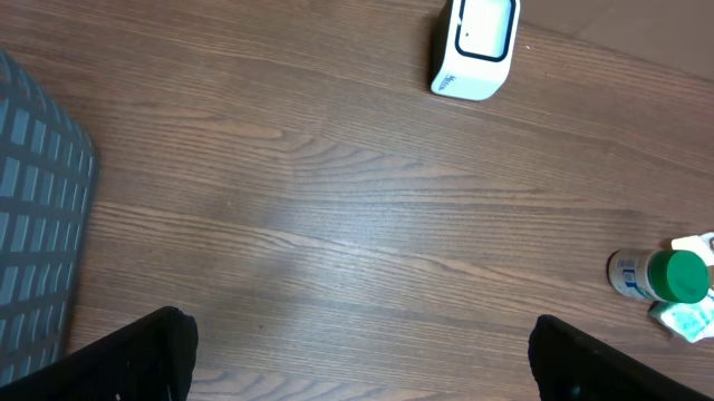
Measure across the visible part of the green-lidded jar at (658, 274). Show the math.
Real span ~ 6.2 cm
Edges: (657, 300), (660, 251)
Span in pixels = sqrt((660 - 657)**2 + (300 - 251)**2) = 49 px
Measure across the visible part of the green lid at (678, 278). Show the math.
Real span ~ 6.2 cm
Edges: (678, 251), (678, 302)
Span in pixels = 302 - 251 = 51 px
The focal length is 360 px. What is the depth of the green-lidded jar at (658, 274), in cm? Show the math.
Distance = focal length * real span / span in pixels = 360 * 6.2 / 49 = 45.6 cm
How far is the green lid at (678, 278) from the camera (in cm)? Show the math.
Distance = focal length * real span / span in pixels = 360 * 6.2 / 51 = 43.8 cm
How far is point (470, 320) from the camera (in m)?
0.464
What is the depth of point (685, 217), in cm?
56.1
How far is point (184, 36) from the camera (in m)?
0.439
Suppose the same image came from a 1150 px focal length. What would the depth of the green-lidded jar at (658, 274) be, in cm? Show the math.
Distance = focal length * real span / span in pixels = 1150 * 6.2 / 49 = 145.5 cm
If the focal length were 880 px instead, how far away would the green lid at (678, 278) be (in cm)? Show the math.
Distance = focal length * real span / span in pixels = 880 * 6.2 / 51 = 107.0 cm
